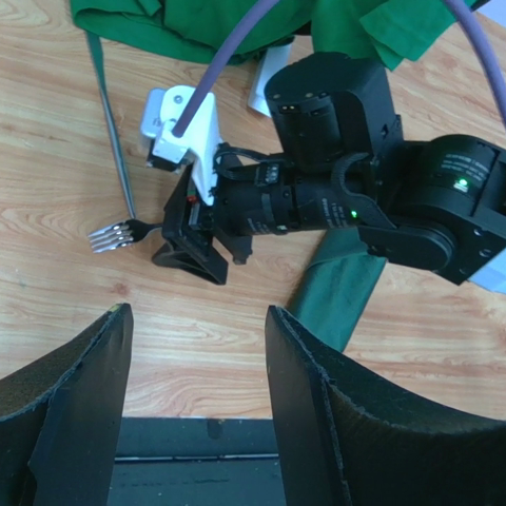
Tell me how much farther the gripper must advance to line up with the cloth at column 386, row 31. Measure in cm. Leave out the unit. 27.9
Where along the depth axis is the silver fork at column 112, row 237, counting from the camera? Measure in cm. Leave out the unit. 43.6
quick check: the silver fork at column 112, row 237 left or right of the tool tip left
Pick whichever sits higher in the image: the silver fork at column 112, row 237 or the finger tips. The silver fork at column 112, row 237
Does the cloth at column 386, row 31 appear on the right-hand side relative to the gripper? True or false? True
